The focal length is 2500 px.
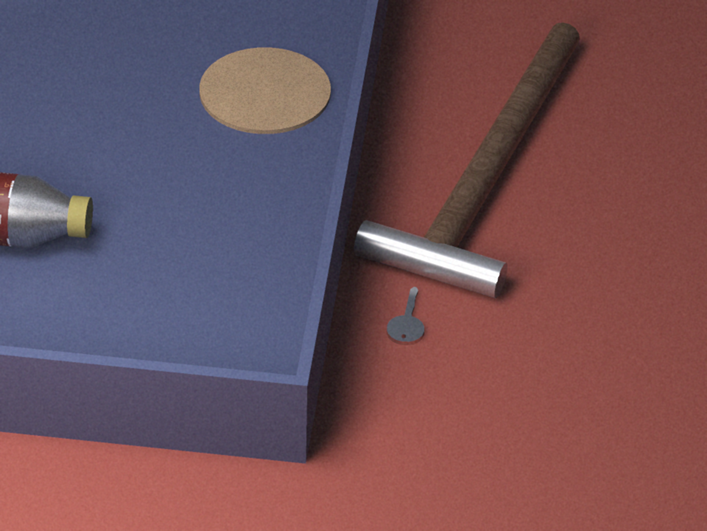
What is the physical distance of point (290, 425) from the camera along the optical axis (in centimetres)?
166.7

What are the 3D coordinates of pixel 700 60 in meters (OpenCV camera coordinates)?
(0.281, -0.166, 2.026)

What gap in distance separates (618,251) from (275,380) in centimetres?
33.6

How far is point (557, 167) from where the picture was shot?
192.4cm

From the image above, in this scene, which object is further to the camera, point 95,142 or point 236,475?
point 95,142

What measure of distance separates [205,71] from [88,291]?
0.262 metres

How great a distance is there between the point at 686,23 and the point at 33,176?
0.577 metres

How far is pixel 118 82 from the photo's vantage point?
1981mm

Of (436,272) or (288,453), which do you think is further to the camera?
(436,272)

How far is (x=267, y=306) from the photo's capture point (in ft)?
5.899

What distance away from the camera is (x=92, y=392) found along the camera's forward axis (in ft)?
5.474

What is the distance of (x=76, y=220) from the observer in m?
1.809

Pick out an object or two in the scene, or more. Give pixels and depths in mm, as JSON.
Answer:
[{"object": "key", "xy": [406, 324], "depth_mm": 1787}, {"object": "coaster", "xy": [264, 91], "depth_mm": 1971}]

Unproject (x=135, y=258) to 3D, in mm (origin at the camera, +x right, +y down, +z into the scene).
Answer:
(-160, -5, 1832)

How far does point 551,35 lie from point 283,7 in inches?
8.84

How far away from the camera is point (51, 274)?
1.817 m

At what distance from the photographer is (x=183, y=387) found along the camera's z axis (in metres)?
1.655

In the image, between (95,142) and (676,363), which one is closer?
(676,363)
